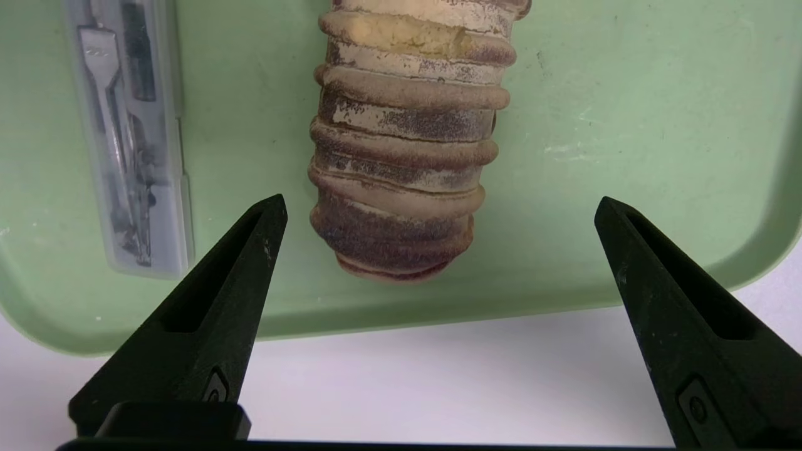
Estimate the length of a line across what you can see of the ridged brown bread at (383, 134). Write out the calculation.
Actual size ≈ 6.6 cm
Endpoints: (309, 128), (495, 143)
Size in the image = √((495 − 309)² + (143 − 128)²) = 187 px
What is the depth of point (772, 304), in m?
0.20
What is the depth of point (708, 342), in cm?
7.1
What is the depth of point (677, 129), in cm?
16.8
